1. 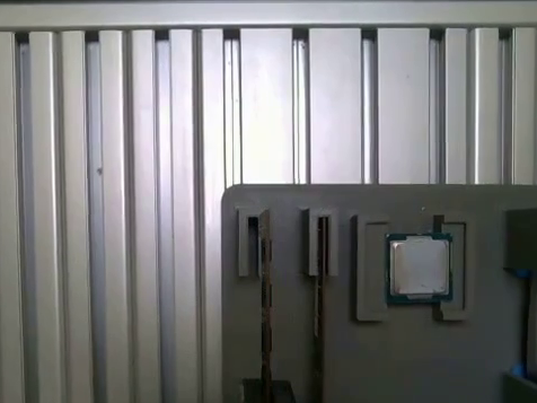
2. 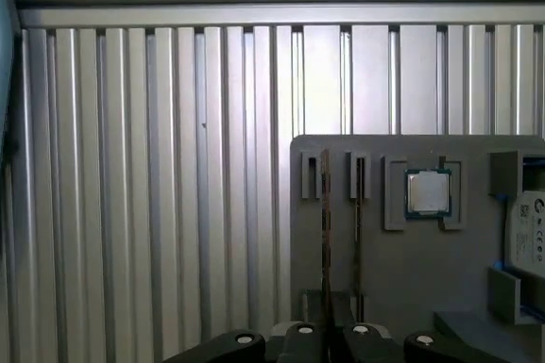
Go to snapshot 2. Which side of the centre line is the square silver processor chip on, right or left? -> right
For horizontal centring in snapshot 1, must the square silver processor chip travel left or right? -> left
